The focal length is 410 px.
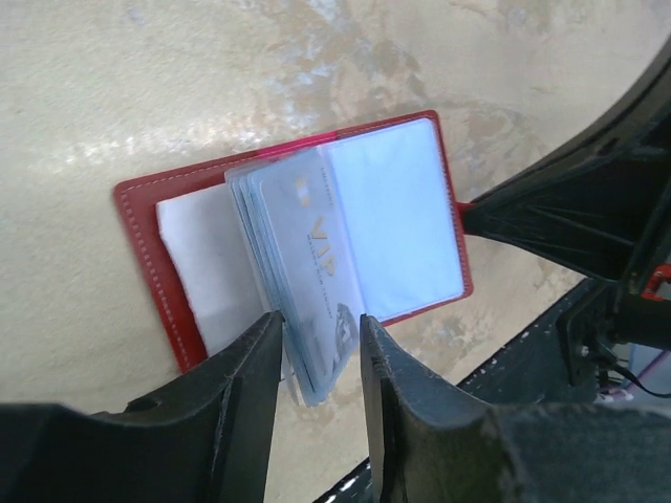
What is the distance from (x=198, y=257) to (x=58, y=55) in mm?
81

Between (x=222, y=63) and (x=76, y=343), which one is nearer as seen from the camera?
(x=76, y=343)

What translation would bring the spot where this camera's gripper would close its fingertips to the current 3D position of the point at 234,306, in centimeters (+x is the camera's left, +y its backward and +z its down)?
(3.6, -1.8, -0.3)

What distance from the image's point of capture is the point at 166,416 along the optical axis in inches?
2.44

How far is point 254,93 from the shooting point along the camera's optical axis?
17.5 cm

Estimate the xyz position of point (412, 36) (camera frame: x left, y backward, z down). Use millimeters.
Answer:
(-39, -225, -121)

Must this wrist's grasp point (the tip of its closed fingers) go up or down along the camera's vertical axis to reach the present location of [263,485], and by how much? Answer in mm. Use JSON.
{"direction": "down", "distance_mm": 37}

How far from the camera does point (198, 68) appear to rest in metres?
0.161

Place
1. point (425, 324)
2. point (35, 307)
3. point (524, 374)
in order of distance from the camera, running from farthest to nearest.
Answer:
point (524, 374), point (425, 324), point (35, 307)

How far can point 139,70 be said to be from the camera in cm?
14.9

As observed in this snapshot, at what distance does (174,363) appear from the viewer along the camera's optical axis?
0.545 feet

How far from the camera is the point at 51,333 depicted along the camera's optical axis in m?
0.141

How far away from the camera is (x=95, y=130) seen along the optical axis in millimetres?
143

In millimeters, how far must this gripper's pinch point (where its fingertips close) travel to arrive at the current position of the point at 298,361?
18

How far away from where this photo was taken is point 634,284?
0.178m

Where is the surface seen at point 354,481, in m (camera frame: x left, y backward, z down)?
(-0.007, -0.229, 0.128)

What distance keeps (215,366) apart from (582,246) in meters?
0.179

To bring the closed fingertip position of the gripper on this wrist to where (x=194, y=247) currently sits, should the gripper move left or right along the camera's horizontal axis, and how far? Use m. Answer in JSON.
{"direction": "left", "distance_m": 0.049}

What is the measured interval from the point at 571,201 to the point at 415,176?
73 mm

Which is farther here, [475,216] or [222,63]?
[475,216]

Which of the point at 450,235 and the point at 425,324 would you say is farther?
the point at 425,324

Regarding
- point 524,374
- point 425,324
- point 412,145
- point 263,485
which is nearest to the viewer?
point 263,485

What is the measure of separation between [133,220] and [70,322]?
0.137 feet

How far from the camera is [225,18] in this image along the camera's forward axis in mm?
165

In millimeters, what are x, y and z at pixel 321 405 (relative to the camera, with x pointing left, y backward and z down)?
(11, -213, 78)

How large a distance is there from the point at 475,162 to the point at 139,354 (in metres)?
0.222
